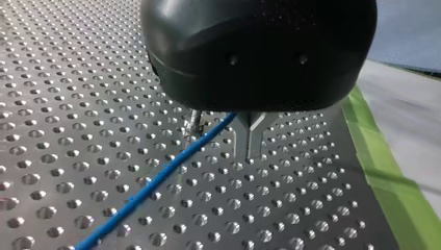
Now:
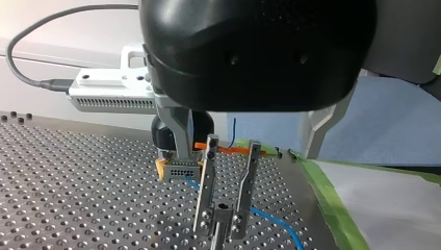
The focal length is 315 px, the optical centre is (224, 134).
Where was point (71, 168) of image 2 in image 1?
[97, 7]
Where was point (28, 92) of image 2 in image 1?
out of view
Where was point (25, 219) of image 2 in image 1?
[54, 29]
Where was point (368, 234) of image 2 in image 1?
[372, 102]
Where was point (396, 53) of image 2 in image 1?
out of view
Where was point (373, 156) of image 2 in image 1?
[399, 58]
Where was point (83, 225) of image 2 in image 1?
[106, 43]
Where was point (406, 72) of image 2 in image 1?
out of view
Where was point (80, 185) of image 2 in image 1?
[105, 19]
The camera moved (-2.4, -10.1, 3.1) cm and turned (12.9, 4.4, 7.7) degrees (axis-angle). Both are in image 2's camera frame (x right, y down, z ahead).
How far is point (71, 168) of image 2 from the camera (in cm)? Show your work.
Same point in image 1: (97, 7)
Lens distortion: small
With the camera's turn undone = (97, 7) rotated by (-12.9, -4.4, -7.7) degrees = (65, 100)
Parallax in y = 100 − 168 = -68 px
Pixels from centre = 100 − 134 = -34 px
Depth = (focal length × move down − pixels from centre × move ahead) / parallax = (315 × (-10.1) − (-34) × 3.1) / (-68) = (-3181.5 − (-105.4)) / (-68) = -3076.1 / (-68) = 45.2 cm
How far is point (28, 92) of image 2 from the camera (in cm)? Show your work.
Same point in image 1: out of view, so can't triangulate
Depth by eye ≈ 105.7 cm
